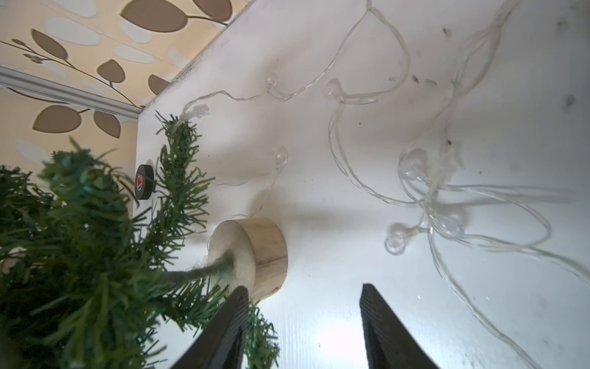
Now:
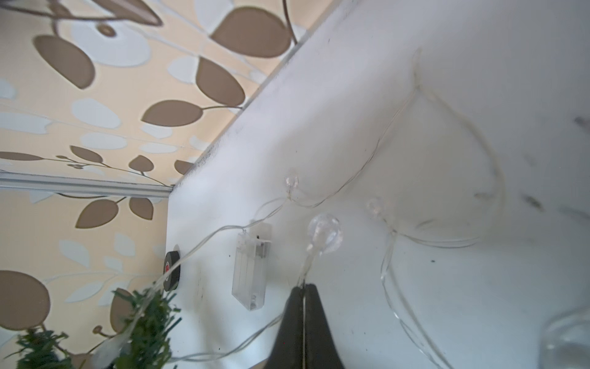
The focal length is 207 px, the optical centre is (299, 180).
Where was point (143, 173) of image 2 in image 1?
[112, 85]
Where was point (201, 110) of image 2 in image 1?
[186, 18]
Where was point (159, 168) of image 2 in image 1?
[131, 81]
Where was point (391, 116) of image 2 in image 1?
[350, 29]
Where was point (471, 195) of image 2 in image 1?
[387, 79]
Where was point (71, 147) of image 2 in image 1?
[33, 31]
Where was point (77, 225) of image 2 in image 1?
[35, 127]
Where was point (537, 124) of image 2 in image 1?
[426, 33]
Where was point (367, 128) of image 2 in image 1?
[333, 38]
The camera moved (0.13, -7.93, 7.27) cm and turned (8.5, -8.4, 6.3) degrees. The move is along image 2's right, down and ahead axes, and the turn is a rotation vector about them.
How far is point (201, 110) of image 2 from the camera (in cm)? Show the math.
In image 1: (186, 18)
Lens distortion: small, but non-square pixels can throw off triangulation
Depth by eye ≈ 36.1 cm
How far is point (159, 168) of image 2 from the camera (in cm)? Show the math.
In image 1: (131, 81)
Lens distortion: small, but non-square pixels can throw off triangulation
Depth by eye ≈ 54.3 cm
